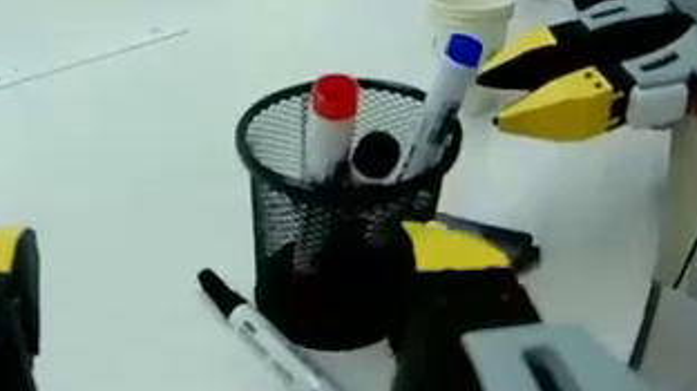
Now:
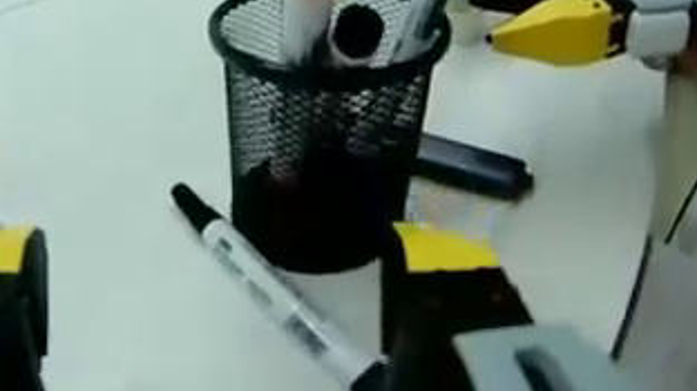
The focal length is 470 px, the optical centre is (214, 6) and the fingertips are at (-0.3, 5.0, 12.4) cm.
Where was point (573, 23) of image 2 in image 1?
[576, 103]
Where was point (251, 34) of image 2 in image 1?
[275, 149]
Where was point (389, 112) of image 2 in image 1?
[405, 208]
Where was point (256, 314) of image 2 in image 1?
[280, 390]
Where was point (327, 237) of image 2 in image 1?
[345, 319]
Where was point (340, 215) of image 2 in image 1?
[358, 299]
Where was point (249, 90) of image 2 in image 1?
[273, 198]
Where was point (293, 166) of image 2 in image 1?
[315, 259]
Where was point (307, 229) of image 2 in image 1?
[327, 312]
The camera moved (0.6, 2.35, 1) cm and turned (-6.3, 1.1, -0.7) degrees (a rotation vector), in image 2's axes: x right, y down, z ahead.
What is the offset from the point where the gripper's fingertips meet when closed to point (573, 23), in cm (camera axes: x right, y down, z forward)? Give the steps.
Same point in image 1: (576, 103)
Lens distortion: too large to triangulate
Depth by eye: about 15.6 cm
Right of the camera: about 15.2 cm
Down from the camera: about 0.7 cm
From the fingertips = (right, down, depth) - fingertips = (15.2, 0.7, 15.6) - (-0.3, 5.0, 12.4) = (15.5, -4.3, 3.2) cm
Would closing now pinch that exact spot? no
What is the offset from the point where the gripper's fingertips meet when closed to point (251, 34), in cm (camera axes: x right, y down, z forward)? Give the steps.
Same point in image 1: (275, 149)
Lens distortion: too large to triangulate
Depth by eye: about 19.9 cm
Right of the camera = (x - centre x) * depth / focal length = (251 - 214) * 19.9 / 470 = 1.6 cm
Down from the camera = (y - centre y) * depth / focal length = (34 - 6) * 19.9 / 470 = 1.2 cm
From the fingertips = (right, down, depth) - fingertips = (1.6, 1.2, 19.9) - (-0.3, 5.0, 12.4) = (1.9, -3.8, 7.5) cm
Would closing now pinch that exact spot? no
